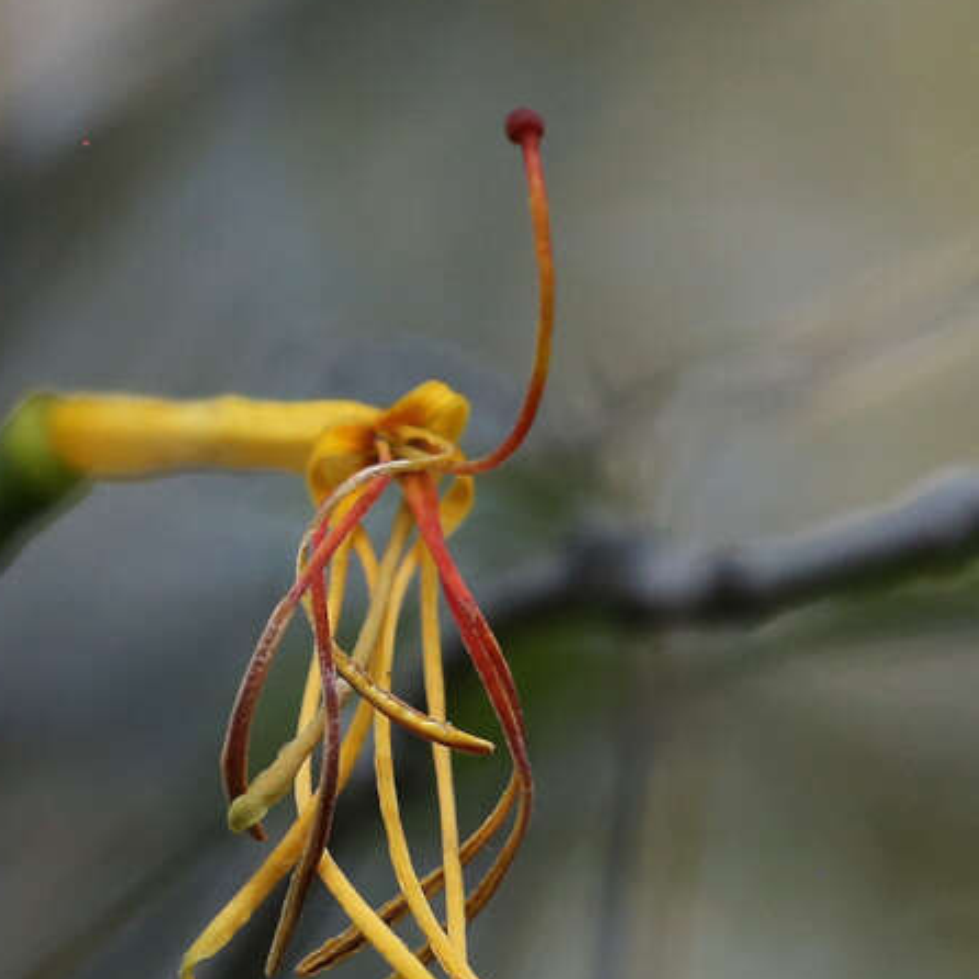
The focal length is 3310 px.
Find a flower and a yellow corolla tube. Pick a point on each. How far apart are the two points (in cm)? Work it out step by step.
Flower: pixel (365, 672), depth ≈ 13.7 cm
Yellow corolla tube: pixel (189, 433), depth ≈ 15.2 cm
Offset in the image plane ≈ 1.3 cm
Depth offset = 15.2 − 13.7 = 1.5 cm
Straight-line distance = √(offset in the image plane² + depth offset²) = √(1.3² + 1.5²) = 2.0 cm
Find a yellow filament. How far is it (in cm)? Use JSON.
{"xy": [451, 844], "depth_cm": 12.9}
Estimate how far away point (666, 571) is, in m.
0.17
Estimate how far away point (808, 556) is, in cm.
16.2
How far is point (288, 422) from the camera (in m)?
0.15
